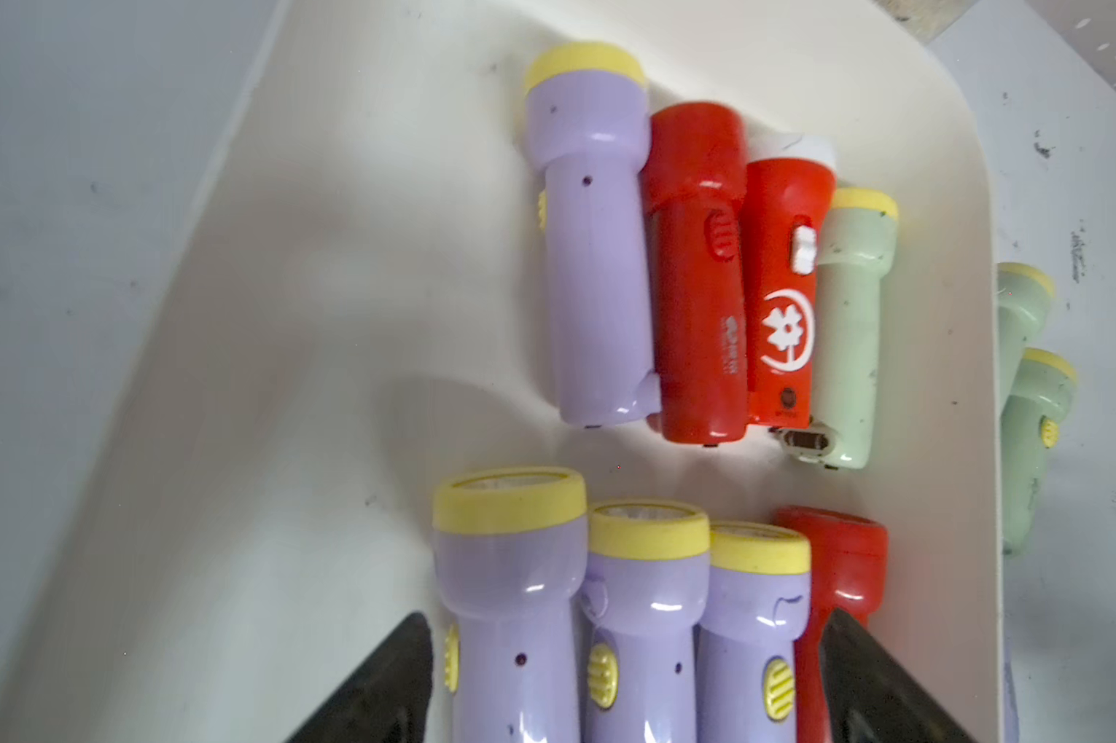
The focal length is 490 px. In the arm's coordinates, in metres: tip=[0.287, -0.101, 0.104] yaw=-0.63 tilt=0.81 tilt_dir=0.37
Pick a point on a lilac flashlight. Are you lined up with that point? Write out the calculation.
Lilac flashlight: at (649, 539)
Going straight down, the gripper lands at: (544, 579)
Gap right in the image ~ 0.033 m
Gap up in the image ~ 0.007 m
Image right, in the arm's axes = (cos(yaw), sin(yaw)) = (cos(-0.63), sin(-0.63)) = (0.808, -0.589)
Image up, in the arm's axes = (-sin(yaw), cos(yaw)) = (0.589, 0.808)
Move = gap right * image right + gap up * image up = 0.033 * (0.808, -0.589) + 0.007 * (0.589, 0.808) = (0.031, -0.014) m
New position = tip + move = (0.287, -0.101) + (0.031, -0.014) = (0.318, -0.115) m
Distance to move = sqrt(0.031**2 + (-0.014)**2) = 0.034 m
Lined up (within 0.02 m)? 0.034 >= 0.02, so no
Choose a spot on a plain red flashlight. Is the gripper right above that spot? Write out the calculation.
Plain red flashlight: at (692, 175)
Going straight down, the gripper lands at: (544, 579)
Gap right in the image ~ 0.055 m
Gap up in the image ~ 0.127 m
Image right, in the arm's axes = (cos(yaw), sin(yaw)) = (cos(-0.63), sin(-0.63)) = (0.808, -0.589)
Image up, in the arm's axes = (-sin(yaw), cos(yaw)) = (0.589, 0.808)
Move = gap right * image right + gap up * image up = 0.055 * (0.808, -0.589) + 0.127 * (0.589, 0.808) = (0.119, 0.070) m
New position = tip + move = (0.287, -0.101) + (0.119, 0.070) = (0.406, -0.031) m
Distance to move = sqrt(0.119**2 + 0.070**2) = 0.138 m
Lined up (within 0.02 m)? 0.138 >= 0.02, so no
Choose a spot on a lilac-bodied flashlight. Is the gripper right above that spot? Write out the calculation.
Lilac-bodied flashlight: at (585, 84)
Going straight down, the gripper lands at: (544, 579)
Gap right in the image ~ 0.010 m
Gap up in the image ~ 0.143 m
Image right, in the arm's axes = (cos(yaw), sin(yaw)) = (cos(-0.63), sin(-0.63)) = (0.808, -0.589)
Image up, in the arm's axes = (-sin(yaw), cos(yaw)) = (0.589, 0.808)
Move = gap right * image right + gap up * image up = 0.010 * (0.808, -0.589) + 0.143 * (0.589, 0.808) = (0.092, 0.110) m
New position = tip + move = (0.287, -0.101) + (0.092, 0.110) = (0.379, 0.009) m
Distance to move = sqrt(0.092**2 + 0.110**2) = 0.143 m
Lined up (within 0.02 m)? 0.143 >= 0.02, so no
